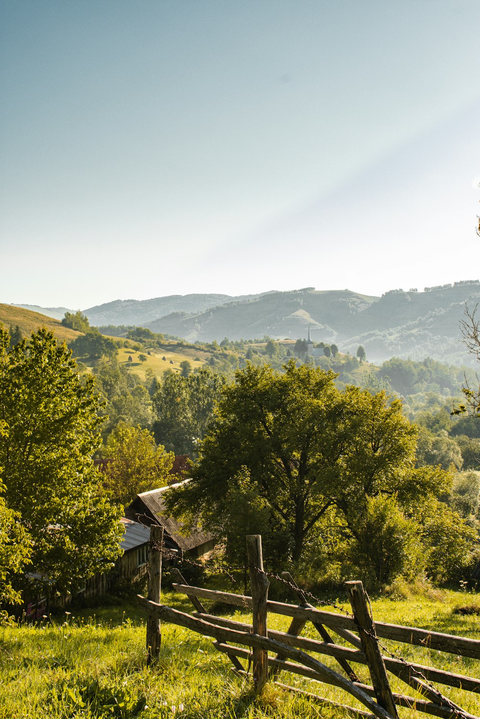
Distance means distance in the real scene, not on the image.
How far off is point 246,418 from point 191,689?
19.5m

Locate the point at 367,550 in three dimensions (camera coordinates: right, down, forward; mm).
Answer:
(7083, 10592, 24188)

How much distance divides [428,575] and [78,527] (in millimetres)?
24376

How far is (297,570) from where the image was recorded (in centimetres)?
2278

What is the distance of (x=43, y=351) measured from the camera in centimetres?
1728

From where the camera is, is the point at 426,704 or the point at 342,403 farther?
the point at 342,403

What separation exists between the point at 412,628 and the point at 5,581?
1399 cm

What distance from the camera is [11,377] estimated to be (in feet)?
53.5

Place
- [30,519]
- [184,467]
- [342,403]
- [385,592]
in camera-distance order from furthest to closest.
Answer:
[184,467] > [342,403] > [385,592] > [30,519]

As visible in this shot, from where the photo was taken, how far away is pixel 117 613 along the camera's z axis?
2016 centimetres

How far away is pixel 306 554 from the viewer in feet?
80.7

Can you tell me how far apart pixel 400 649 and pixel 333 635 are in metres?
2.87

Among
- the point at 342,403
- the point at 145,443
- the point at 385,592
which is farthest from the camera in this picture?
the point at 145,443

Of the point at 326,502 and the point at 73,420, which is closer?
the point at 73,420

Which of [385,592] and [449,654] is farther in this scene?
[385,592]

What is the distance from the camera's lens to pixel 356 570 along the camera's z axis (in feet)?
79.0

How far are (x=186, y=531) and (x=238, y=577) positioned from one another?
440cm

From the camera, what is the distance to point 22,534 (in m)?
12.9

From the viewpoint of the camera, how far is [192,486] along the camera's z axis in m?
25.8

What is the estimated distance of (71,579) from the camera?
15.7 metres

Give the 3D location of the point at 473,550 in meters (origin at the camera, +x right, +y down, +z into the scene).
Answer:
(16.51, 13.55, 30.95)

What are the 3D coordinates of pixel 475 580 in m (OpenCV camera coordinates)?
(14.78, 13.84, 27.36)

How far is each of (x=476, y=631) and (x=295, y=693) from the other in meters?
10.8
